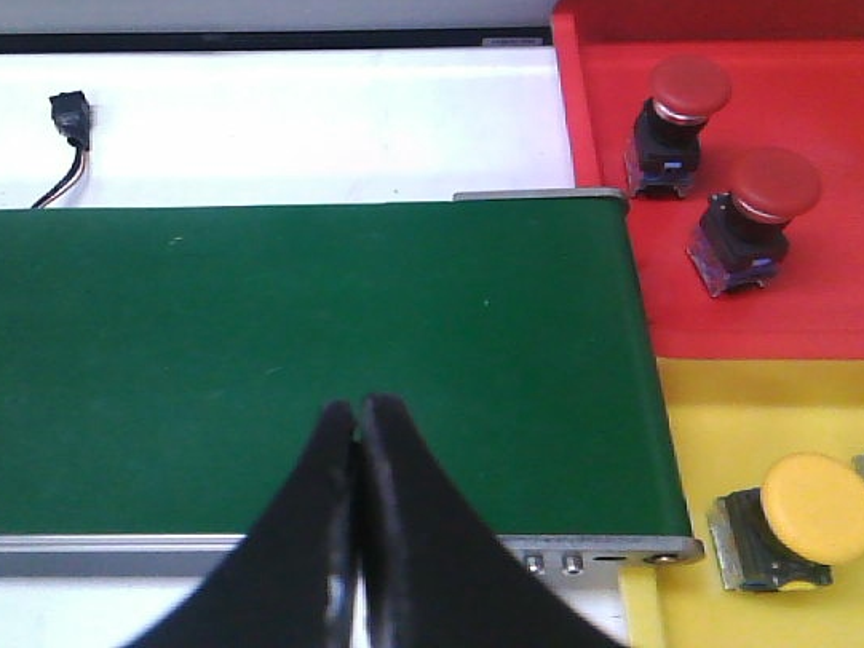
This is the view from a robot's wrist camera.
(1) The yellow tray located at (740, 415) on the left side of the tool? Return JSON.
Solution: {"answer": false}
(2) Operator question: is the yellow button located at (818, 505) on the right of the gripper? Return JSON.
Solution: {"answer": true}
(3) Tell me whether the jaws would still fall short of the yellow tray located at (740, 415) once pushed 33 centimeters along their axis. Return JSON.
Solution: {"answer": false}
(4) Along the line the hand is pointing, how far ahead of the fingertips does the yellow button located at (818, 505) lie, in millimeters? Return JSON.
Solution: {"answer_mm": 130}
